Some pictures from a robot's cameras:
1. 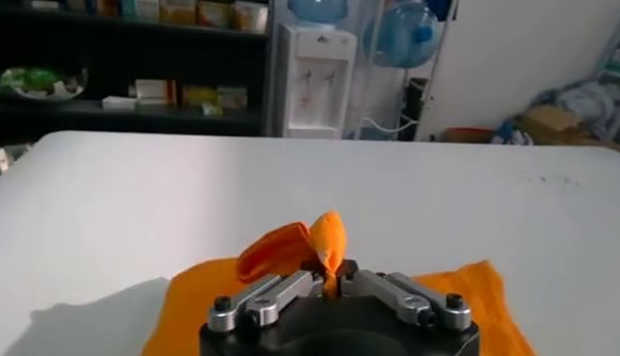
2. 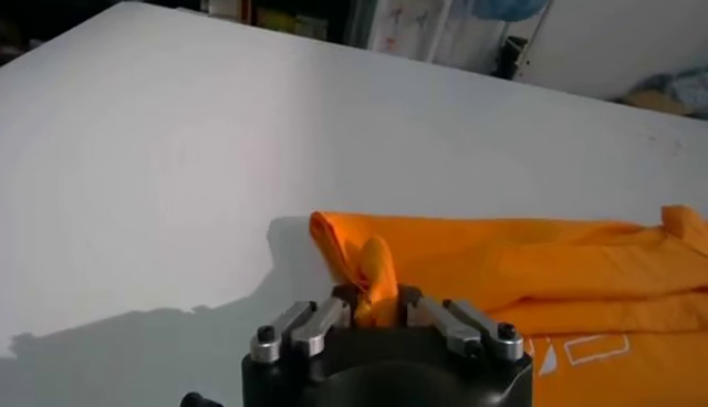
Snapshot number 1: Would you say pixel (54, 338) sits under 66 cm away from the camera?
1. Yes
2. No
1

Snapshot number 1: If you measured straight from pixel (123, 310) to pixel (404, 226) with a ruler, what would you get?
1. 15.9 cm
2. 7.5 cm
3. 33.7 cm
3

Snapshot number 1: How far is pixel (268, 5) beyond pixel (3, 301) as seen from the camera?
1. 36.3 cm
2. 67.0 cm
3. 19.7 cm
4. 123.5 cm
4

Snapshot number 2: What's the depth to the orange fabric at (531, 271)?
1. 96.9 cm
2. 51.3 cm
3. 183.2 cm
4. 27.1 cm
4

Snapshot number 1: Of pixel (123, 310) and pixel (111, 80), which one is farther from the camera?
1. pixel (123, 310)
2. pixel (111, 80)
2

